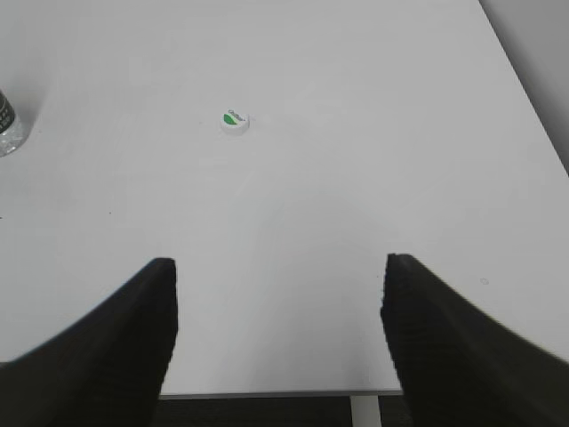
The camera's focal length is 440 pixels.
L/R of the bottle w.r.t. gripper:
left
TCP approach offset of the bottle (m):
0.336
end effector tip to the white cap distance (m):
0.364
